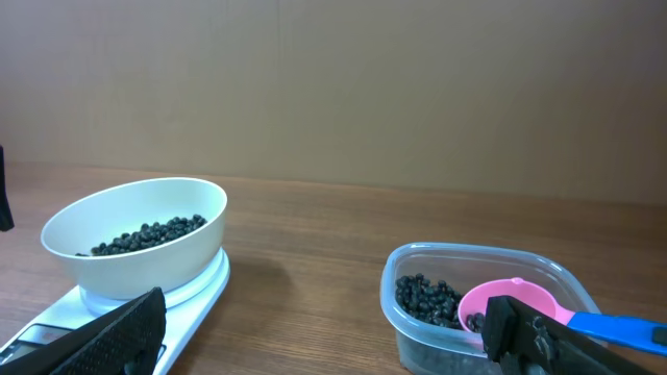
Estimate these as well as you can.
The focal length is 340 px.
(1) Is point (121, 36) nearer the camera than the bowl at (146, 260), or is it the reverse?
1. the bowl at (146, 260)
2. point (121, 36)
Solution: 1.
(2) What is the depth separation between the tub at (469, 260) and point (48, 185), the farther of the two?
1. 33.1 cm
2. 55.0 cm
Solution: 1.
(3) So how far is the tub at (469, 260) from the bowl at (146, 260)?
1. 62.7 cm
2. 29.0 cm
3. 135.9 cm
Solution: 2.
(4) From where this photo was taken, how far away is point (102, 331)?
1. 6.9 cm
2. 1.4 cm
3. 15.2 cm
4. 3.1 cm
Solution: 1.
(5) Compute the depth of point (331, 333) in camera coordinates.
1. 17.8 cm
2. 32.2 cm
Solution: 2.
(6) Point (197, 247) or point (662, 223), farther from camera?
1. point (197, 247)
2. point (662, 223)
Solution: 2.
